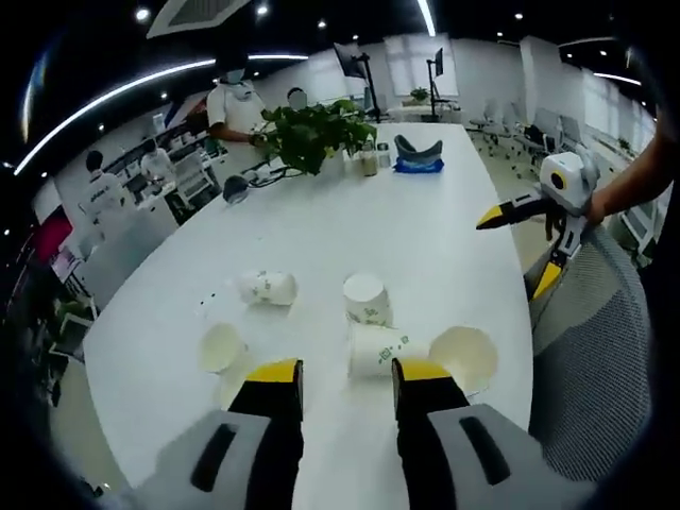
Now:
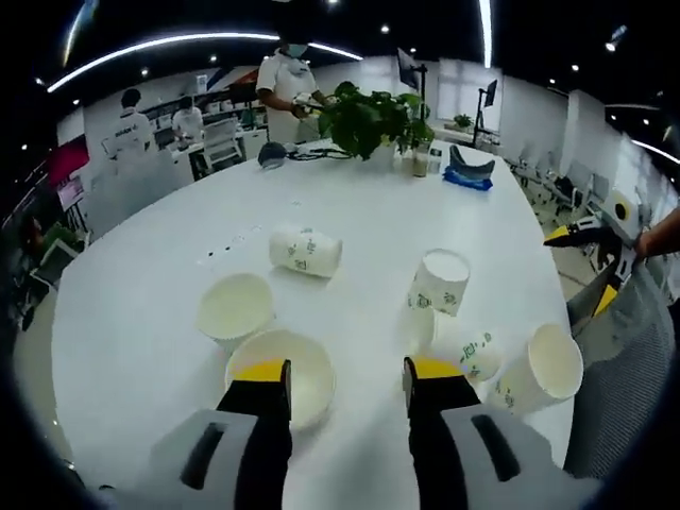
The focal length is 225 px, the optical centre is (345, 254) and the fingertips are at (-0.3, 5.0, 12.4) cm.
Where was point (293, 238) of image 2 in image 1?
[254, 282]
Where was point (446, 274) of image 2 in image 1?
[360, 295]
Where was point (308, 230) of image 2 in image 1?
[263, 272]
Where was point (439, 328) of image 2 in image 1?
[359, 341]
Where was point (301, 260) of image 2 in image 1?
[264, 297]
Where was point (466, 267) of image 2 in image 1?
[382, 281]
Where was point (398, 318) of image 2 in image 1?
[346, 329]
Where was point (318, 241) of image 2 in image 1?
[272, 280]
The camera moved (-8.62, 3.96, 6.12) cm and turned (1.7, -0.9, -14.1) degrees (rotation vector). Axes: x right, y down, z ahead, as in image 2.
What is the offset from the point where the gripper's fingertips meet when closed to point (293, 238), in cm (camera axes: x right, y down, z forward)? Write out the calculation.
In image 1: (254, 282)
Lens distortion: too large to triangulate
Depth by eye: about 29.1 cm
Right of the camera = (x - centre x) * depth / focal length = (293 - 345) * 29.1 / 225 = -6.7 cm
Down from the camera = (y - centre y) * depth / focal length = (238 - 254) * 29.1 / 225 = -2.1 cm
Offset = (right, down, depth) - fingertips = (-6.7, -2.1, 29.1) - (-0.3, 5.0, 12.4) = (-6.4, -7.1, 16.7) cm
Between the fingers? no
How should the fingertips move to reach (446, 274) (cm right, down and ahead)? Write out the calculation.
In image 1: (360, 295)
Lens distortion: too large to triangulate
Depth by eye: about 20.0 cm
Right of the camera: about 9.8 cm
Down from the camera: about 1.9 cm
Offset = (right, down, depth) - fingertips = (9.8, 1.9, 20.0) - (-0.3, 5.0, 12.4) = (10.1, -3.1, 7.6) cm
Between the fingers? no
